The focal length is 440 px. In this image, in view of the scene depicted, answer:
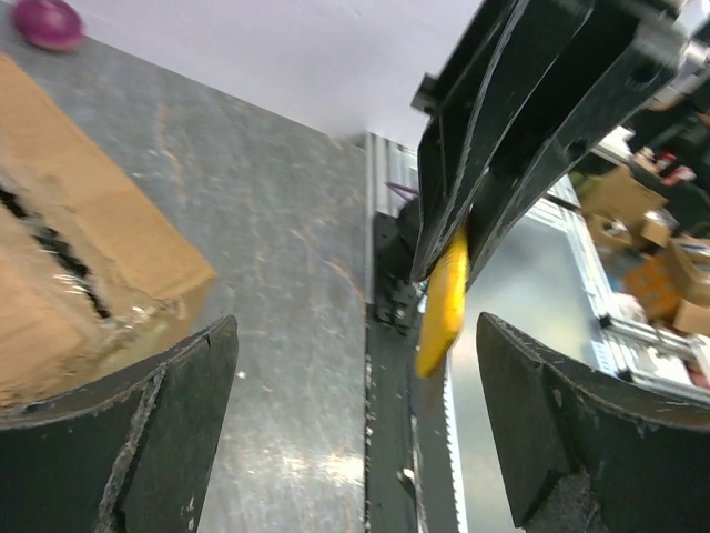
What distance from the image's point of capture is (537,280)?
0.828 m

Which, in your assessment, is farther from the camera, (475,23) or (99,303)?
(99,303)

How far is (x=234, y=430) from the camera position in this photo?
43.7cm

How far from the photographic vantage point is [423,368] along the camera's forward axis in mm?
155

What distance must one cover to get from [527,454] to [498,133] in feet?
0.392

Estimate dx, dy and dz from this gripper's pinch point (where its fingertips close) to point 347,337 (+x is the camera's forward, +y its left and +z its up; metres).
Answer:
(0.412, 0.016, -0.070)

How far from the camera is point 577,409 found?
0.260 feet

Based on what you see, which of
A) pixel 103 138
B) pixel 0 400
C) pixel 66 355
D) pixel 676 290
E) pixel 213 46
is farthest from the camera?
pixel 676 290

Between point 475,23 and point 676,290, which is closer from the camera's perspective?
point 475,23

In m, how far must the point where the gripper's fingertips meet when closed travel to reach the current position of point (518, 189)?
0.090

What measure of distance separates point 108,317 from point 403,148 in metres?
0.688

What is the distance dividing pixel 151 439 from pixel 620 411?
86 mm

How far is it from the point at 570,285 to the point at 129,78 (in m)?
0.856

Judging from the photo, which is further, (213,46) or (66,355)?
(213,46)

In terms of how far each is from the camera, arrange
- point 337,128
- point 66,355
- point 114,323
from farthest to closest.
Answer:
1. point 337,128
2. point 114,323
3. point 66,355

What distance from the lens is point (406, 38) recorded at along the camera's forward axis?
68.3 centimetres

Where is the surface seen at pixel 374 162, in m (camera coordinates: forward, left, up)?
(0.793, -0.023, 0.191)

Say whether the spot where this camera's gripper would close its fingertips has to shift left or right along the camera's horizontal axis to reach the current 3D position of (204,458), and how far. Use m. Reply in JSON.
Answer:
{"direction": "left", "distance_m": 0.040}

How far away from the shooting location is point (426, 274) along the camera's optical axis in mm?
195

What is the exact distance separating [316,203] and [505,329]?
564 mm

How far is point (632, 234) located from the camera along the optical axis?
9.164ft

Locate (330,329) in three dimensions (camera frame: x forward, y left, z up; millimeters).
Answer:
(555, 41, -78)

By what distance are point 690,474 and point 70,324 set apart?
304 mm

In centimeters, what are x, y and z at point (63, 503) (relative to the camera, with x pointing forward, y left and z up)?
(6.4, 4.4, -3.5)

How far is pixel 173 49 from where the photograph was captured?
2.255ft

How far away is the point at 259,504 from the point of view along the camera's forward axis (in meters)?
0.411

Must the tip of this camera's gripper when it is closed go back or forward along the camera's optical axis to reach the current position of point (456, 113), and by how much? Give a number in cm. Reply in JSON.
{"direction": "forward", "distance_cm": 5.2}
